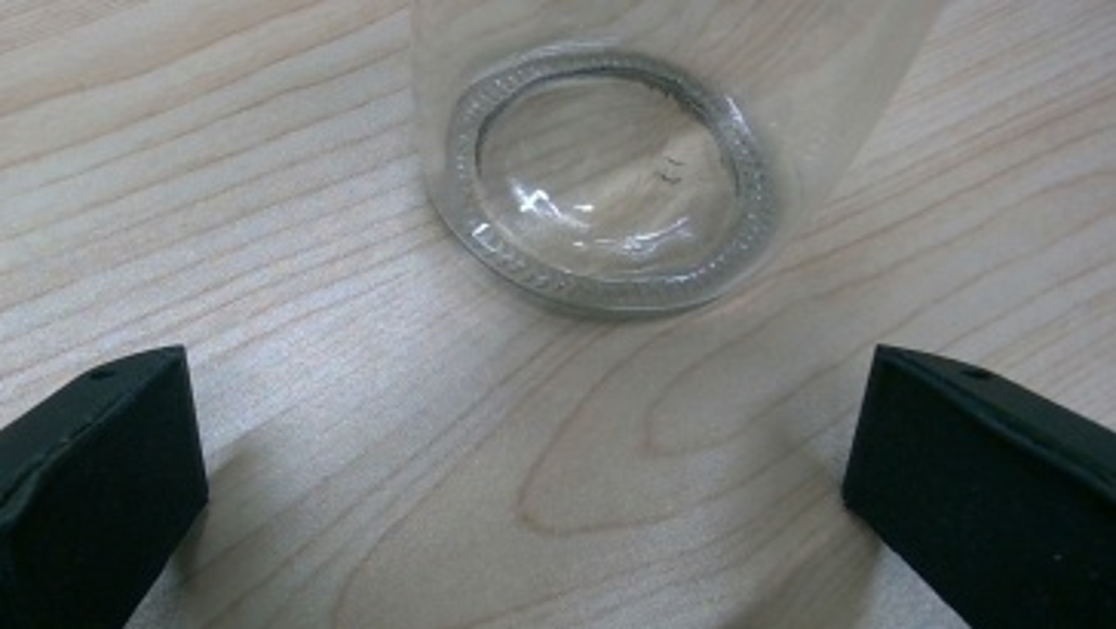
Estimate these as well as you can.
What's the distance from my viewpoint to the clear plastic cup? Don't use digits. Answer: Twelve centimetres.
